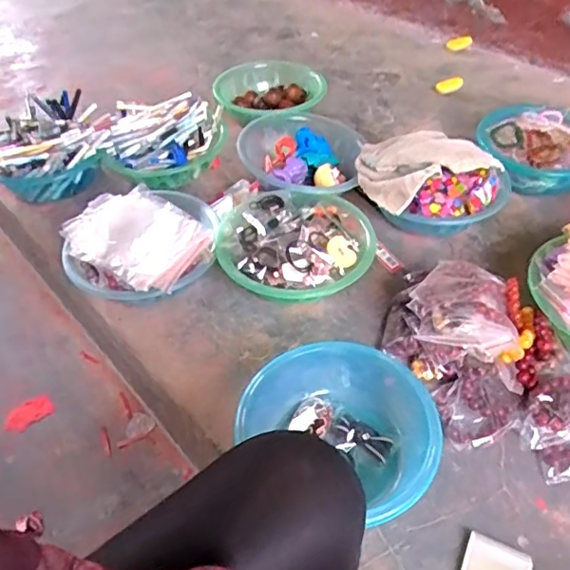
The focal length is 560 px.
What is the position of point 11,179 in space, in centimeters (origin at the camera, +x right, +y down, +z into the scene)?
(-48.7, -18.9, 100.0)

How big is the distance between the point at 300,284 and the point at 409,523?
333 mm

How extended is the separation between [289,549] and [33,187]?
2.799ft

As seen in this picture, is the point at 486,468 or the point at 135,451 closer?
the point at 486,468

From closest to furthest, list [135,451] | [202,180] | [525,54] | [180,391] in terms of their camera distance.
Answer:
[180,391], [135,451], [202,180], [525,54]

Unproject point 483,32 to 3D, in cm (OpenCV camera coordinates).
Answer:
(49.3, -62.8, 139.7)

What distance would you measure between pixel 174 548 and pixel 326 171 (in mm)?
714

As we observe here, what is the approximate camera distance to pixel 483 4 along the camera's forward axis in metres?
1.355

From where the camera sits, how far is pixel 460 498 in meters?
0.642

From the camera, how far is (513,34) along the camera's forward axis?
1.354 m

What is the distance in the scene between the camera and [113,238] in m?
0.834

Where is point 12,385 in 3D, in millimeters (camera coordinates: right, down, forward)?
(-496, 183, 1022)

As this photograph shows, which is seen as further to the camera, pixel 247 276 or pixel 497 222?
pixel 497 222

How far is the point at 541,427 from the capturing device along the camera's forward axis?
0.656 m

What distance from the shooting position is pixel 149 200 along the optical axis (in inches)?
34.65

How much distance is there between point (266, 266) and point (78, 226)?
0.935ft

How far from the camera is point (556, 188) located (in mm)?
996

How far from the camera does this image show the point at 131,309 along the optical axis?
0.856m

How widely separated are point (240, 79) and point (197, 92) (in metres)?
0.149

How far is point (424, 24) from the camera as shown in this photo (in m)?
1.524

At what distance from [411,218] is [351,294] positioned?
0.519 ft

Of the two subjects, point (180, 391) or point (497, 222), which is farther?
point (497, 222)

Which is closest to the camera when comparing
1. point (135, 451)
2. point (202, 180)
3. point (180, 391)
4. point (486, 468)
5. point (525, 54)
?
point (486, 468)
